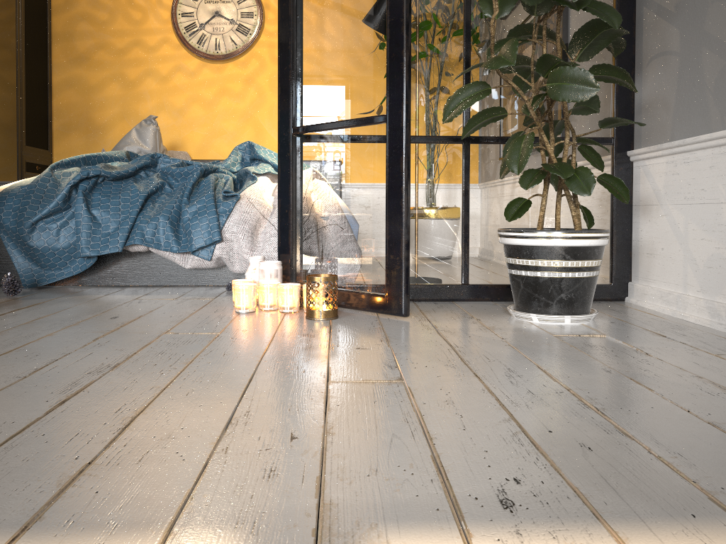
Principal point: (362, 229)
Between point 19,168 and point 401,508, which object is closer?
point 401,508

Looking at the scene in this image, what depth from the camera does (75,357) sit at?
58.5 inches

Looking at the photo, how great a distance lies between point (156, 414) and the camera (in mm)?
1065

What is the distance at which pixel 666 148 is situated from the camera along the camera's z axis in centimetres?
219

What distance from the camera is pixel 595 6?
1.94 m

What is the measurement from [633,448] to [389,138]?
1.32m

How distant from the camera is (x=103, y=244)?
275cm

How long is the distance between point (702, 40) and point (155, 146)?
10.7 feet

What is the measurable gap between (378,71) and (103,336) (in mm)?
1184

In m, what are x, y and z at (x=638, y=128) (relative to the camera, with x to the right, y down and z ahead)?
(1.07, -0.39, 2.44)

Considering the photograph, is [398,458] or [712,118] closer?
[398,458]

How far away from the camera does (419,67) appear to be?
245 centimetres

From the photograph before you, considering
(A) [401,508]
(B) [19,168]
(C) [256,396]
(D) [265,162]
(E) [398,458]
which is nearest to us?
(A) [401,508]

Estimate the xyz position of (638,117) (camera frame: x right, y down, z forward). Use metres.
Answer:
(1.07, -0.44, 2.45)

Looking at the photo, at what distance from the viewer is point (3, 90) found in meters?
4.25

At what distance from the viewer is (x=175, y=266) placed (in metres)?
2.92

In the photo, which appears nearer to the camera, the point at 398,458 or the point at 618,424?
the point at 398,458

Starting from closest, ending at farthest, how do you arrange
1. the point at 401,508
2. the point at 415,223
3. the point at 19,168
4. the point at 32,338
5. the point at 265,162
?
the point at 401,508 → the point at 32,338 → the point at 415,223 → the point at 265,162 → the point at 19,168

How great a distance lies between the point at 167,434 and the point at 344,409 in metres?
0.30

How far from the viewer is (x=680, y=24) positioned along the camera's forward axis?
2.14 meters

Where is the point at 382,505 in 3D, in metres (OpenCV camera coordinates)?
(0.02, 0.32, 0.73)

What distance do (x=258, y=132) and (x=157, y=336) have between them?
350 cm

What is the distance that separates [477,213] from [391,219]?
0.56 meters
